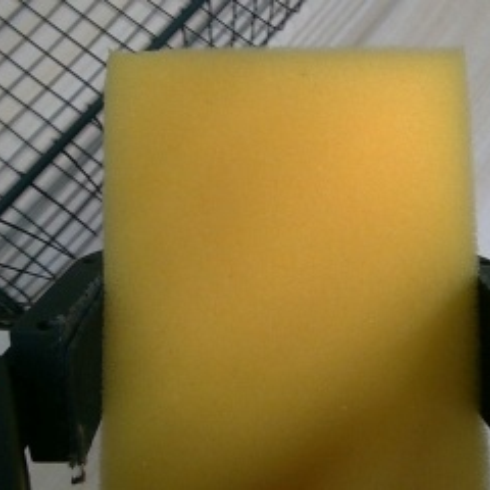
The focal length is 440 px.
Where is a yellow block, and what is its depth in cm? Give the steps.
Pixel: (288, 266)
Opposite edges: (105, 269), (476, 269)
Span in the image = 476 − 105 = 371 px
True span ≈ 6.6 cm
Distance from the camera = focal length × true span ÷ span in the image = 440 × 6.6 ÷ 371 = 7.8 cm
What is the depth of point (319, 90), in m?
0.078
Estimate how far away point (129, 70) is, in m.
0.078
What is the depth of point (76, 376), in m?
0.068
